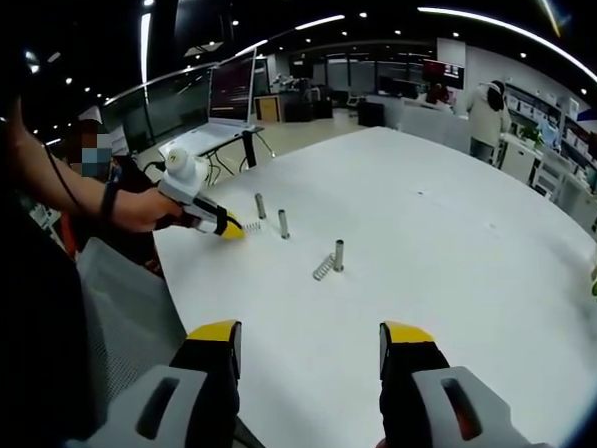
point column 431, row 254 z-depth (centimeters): 32.4
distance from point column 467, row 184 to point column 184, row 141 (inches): 37.2
